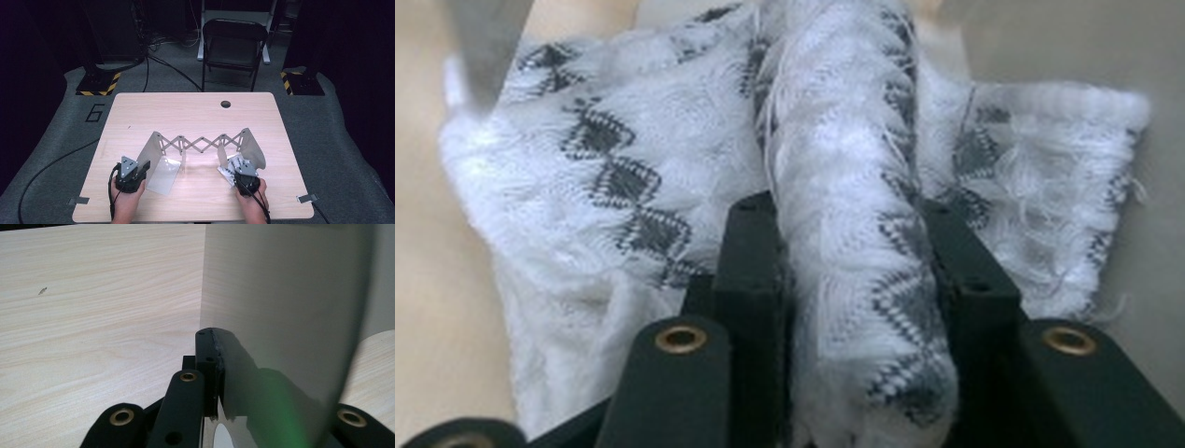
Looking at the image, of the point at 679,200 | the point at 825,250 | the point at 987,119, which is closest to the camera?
the point at 825,250

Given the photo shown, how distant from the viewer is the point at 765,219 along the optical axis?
0.302 feet

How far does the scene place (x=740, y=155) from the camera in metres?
0.11

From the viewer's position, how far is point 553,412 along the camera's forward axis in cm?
8.4

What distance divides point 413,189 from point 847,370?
0.09 metres

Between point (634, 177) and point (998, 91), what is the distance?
0.09 m

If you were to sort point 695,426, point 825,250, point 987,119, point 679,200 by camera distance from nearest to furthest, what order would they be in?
point 695,426 → point 825,250 → point 679,200 → point 987,119

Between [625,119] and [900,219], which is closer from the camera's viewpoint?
[900,219]

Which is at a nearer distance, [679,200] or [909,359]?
[909,359]

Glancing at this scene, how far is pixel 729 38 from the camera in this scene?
4.89 inches

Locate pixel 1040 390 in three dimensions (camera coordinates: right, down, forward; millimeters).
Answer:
(26, 17, 64)

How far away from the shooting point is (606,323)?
9.0 centimetres

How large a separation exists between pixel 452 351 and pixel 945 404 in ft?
0.27

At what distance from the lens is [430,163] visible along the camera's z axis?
108mm

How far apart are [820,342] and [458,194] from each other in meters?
0.07

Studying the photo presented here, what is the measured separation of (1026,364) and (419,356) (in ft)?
0.31

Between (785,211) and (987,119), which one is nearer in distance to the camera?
(785,211)

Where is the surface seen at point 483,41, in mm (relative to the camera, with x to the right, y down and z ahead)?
(-67, -40, 130)

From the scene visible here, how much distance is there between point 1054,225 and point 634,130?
80 mm

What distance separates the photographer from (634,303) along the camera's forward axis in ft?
0.30

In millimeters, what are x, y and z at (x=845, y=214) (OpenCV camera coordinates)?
(7, -1, 82)

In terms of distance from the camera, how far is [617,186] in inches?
3.98

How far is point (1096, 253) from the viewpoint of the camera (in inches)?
4.44
